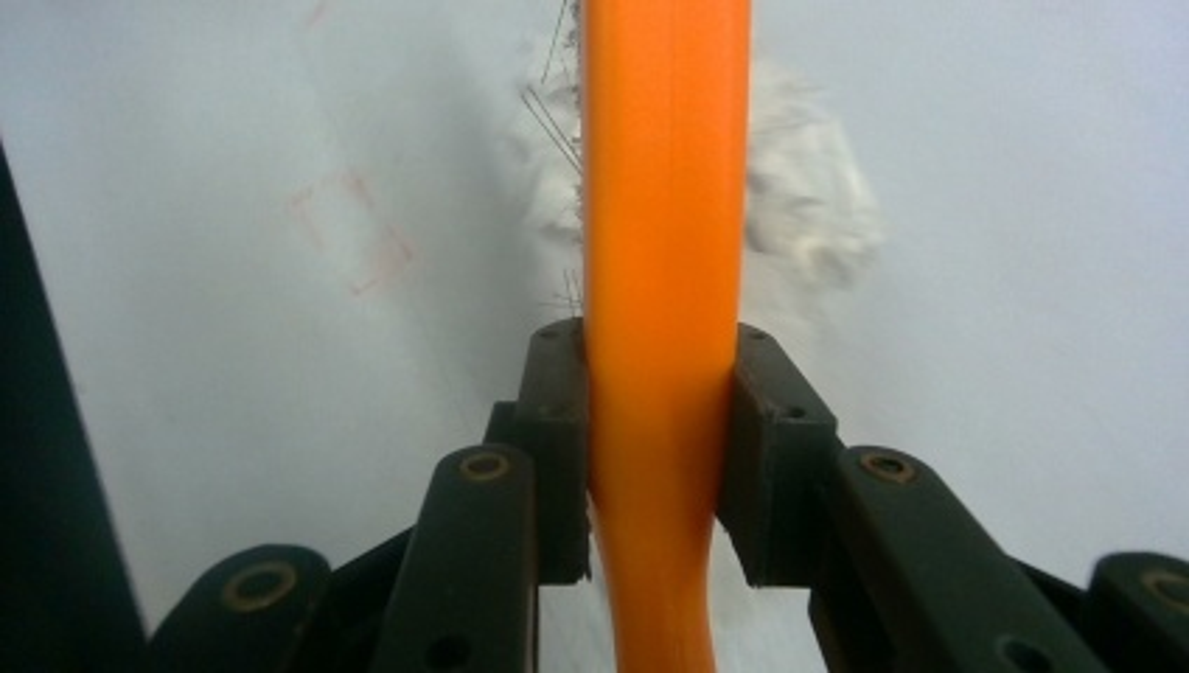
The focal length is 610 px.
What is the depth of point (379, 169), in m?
0.222
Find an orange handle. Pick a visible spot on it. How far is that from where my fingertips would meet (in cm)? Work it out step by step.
Where the fingertips would meet: at (641, 382), depth: about 11.2 cm
Orange handle: at (663, 46), depth: about 7.7 cm
Ahead = object depth - fingertip depth = 7.7 - 11.2 = -3.5 cm
Right of the fingertips: about 0.0 cm
Down from the fingertips: about -4.5 cm
Total distance = sqrt(ahead^2 + right^2 + down^2) = sqrt((-3.5)^2 + 0.0^2 + (-4.5)^2) = 5.7 cm
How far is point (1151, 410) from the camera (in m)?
0.220
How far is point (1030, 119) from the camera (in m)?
0.247
